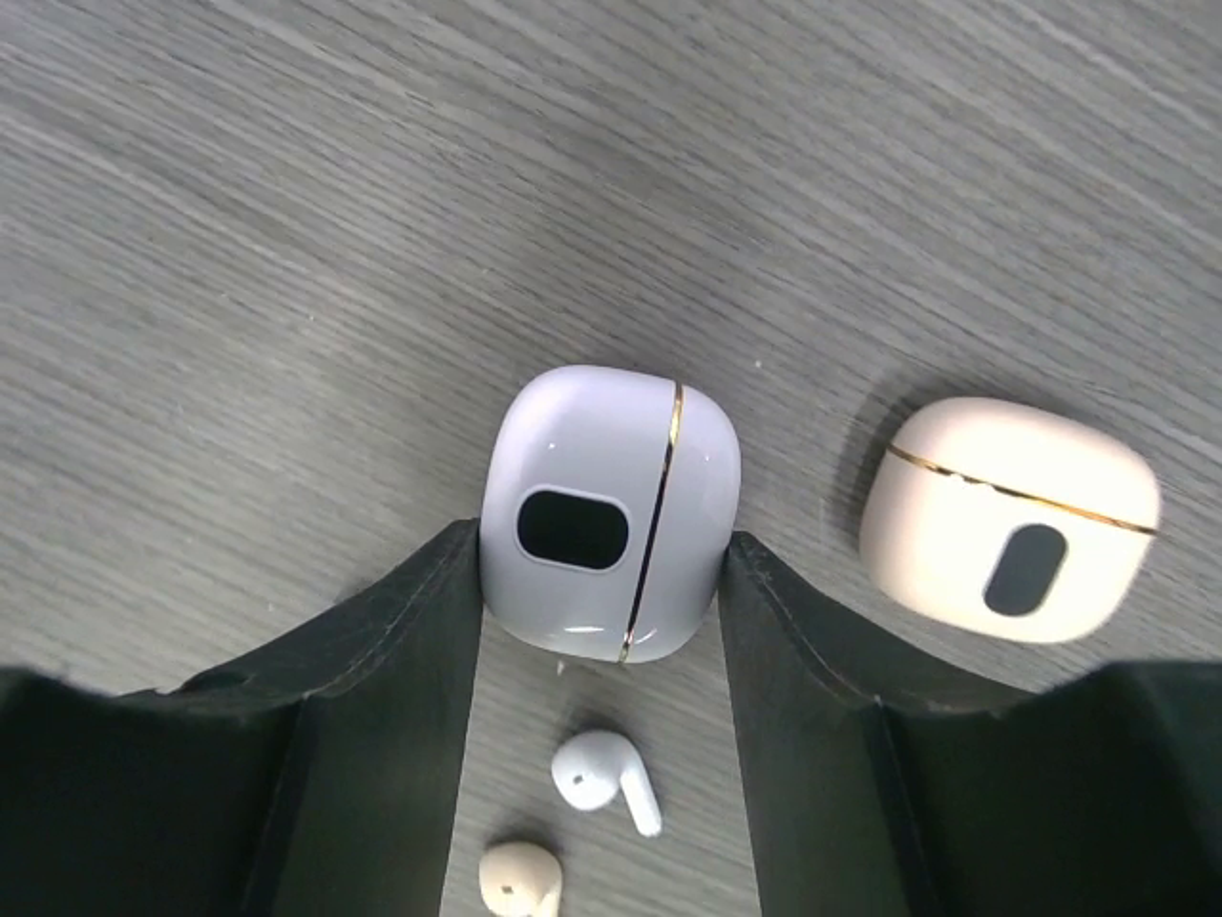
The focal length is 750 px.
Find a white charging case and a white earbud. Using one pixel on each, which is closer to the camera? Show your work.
White charging case: pixel (1012, 516), depth: about 13.4 cm
White earbud: pixel (596, 765), depth: about 16.2 cm
Depths: 13.4 < 16.2
Answer: white charging case
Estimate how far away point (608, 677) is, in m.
0.166
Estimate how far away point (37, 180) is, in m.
0.139
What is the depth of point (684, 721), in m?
0.169
